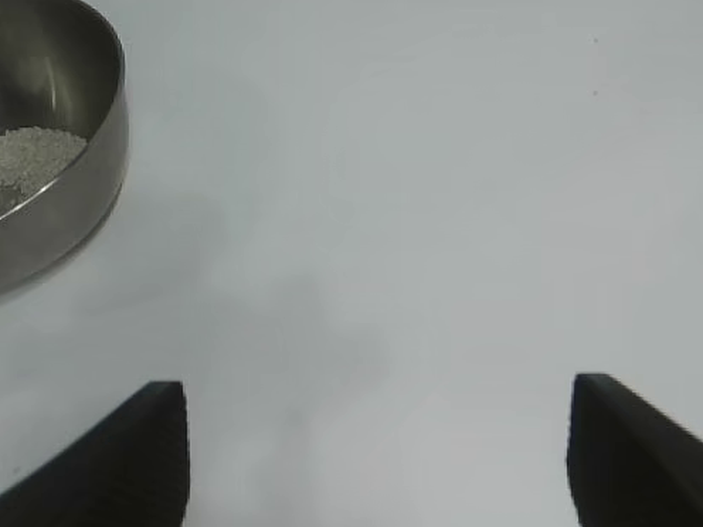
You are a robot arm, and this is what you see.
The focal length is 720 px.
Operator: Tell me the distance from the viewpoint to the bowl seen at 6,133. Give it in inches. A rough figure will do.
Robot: around 17 inches
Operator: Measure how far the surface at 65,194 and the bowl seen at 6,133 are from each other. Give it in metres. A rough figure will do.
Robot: around 0.15 metres
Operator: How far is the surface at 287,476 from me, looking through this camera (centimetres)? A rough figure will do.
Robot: around 31 centimetres
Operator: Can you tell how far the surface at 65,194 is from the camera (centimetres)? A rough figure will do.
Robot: around 31 centimetres
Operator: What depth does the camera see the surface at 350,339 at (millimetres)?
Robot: around 345 millimetres
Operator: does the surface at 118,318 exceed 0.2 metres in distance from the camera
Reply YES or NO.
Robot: YES
